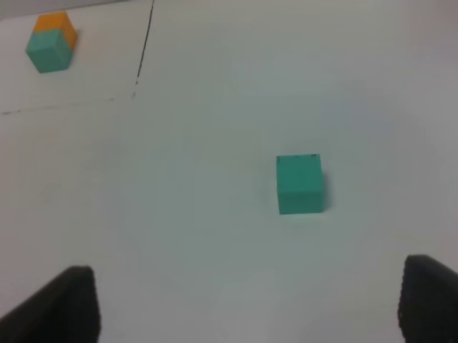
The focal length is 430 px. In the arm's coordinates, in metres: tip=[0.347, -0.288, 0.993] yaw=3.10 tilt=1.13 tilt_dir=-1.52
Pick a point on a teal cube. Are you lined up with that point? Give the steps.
Teal cube: at (300, 183)
Where the gripper would land, going straight down: below the picture
Gap right in the picture ~ 0.033 m
Gap up in the picture ~ 0.187 m
Picture right, in the arm's axes = (cos(yaw), sin(yaw)) = (cos(3.10), sin(3.10)) = (-0.999, 0.042)
Picture up, in the arm's axes = (-sin(yaw), cos(yaw)) = (-0.042, -0.999)
Move = gap right * picture right + gap up * picture up = 0.033 * (-0.999, 0.042) + 0.187 * (-0.042, -0.999) = (-0.041, -0.185) m
Target = tip + move = (0.347, -0.288) + (-0.041, -0.185) = (0.306, -0.473) m
Distance to move = sqrt((-0.041)**2 + (-0.185)**2) = 0.189 m
Lined up (within 0.02 m)? 0.189 >= 0.02, so no
